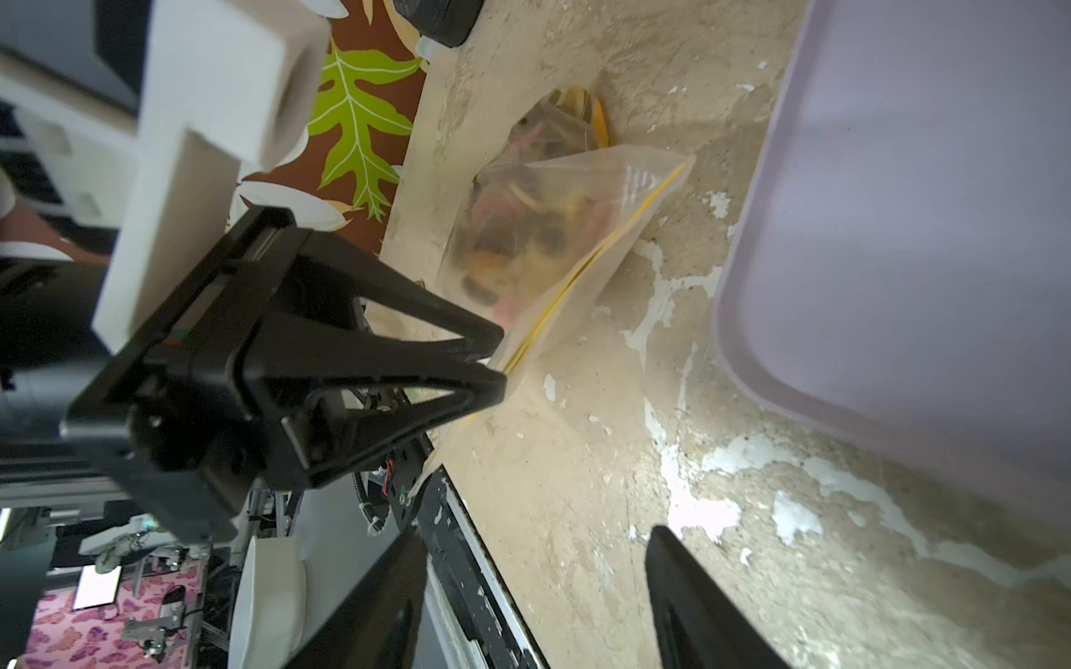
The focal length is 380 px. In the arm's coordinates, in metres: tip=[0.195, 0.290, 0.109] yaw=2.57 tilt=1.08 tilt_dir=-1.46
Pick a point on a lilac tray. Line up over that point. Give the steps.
Lilac tray: at (894, 298)
Spot straight below the gripper: (718, 511)
Gap right in the image ≈ 0.069 m
Gap up in the image ≈ 0.067 m
Image right, in the arm's axes = (cos(yaw), sin(yaw)) = (cos(2.57), sin(2.57)) = (-0.841, 0.541)
Image up, in the arm's axes = (-sin(yaw), cos(yaw)) = (-0.541, -0.841)
Move = gap right × image right + gap up × image up = 0.069 × (-0.841, 0.541) + 0.067 × (-0.541, -0.841) = (-0.094, -0.019) m
Goal = tip + move = (0.195, 0.290) + (-0.094, -0.019) = (0.101, 0.271) m
Length of the move = √((-0.094)² + (-0.019)²) = 0.096 m
Lined up before moving (within 0.02 m)? 0.096 ≥ 0.02, so no
